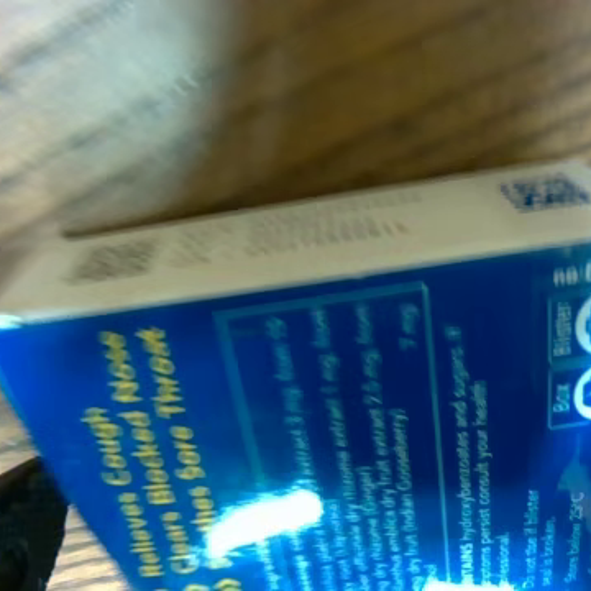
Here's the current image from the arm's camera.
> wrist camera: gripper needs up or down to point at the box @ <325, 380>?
up
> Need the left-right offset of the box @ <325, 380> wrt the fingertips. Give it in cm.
right by 0.2
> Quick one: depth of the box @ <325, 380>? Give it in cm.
6.2
